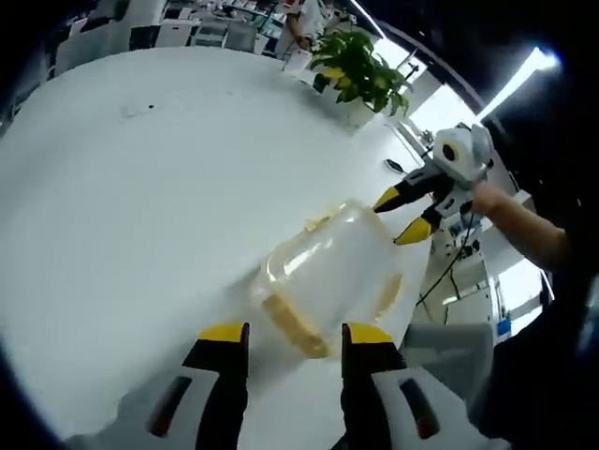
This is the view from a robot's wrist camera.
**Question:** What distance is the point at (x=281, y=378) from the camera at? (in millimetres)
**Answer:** 161 mm

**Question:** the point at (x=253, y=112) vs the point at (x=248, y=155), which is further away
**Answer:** the point at (x=253, y=112)

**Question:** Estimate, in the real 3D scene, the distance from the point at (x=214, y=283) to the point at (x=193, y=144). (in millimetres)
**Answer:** 204 mm

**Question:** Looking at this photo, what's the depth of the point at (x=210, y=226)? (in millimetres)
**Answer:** 205 mm

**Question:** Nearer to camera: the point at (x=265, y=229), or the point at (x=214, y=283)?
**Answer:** the point at (x=214, y=283)

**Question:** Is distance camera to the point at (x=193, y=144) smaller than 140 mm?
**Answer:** no

